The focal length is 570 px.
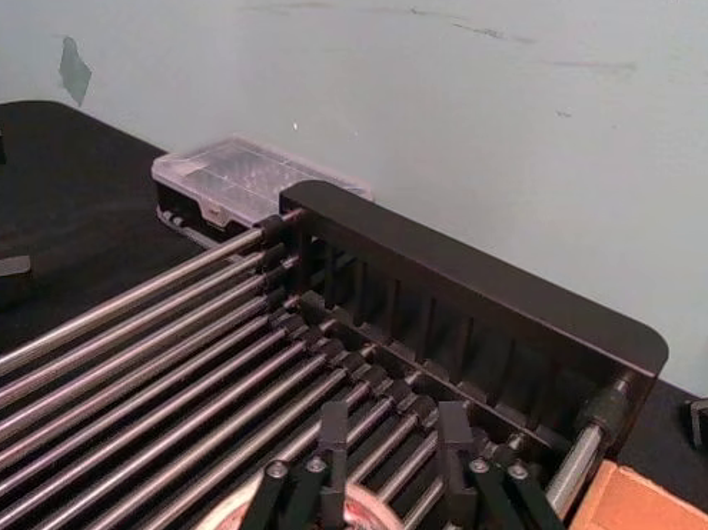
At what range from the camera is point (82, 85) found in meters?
0.652

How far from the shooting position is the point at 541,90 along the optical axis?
1.018ft

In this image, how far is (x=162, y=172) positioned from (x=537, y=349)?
1.027ft

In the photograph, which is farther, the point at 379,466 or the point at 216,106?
the point at 216,106

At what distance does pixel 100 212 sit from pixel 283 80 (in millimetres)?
189

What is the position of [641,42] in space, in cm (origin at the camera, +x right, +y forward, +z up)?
(14.1, 26.7, 11.0)

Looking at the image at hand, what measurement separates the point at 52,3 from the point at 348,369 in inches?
22.25

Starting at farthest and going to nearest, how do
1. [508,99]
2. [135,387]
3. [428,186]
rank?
1. [428,186]
2. [508,99]
3. [135,387]

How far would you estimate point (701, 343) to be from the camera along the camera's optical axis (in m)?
0.312

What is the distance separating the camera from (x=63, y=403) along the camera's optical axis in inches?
10.09

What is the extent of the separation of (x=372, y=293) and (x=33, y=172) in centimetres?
38.5

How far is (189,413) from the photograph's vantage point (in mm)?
298

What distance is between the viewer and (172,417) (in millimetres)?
292

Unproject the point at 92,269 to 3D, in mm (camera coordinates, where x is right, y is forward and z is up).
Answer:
(-186, 407, -3)

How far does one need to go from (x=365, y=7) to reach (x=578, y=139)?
6.46 inches

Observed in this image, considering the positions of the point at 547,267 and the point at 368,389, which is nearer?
the point at 368,389

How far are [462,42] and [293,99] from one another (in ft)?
0.524

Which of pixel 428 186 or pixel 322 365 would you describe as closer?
pixel 322 365

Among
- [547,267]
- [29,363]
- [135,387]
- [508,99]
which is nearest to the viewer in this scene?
[29,363]

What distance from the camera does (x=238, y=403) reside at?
0.304m

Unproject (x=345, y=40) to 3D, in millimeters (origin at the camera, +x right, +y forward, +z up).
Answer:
(-6, 387, 156)

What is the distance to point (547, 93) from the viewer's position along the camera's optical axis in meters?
0.309

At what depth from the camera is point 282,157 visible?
46.0 centimetres
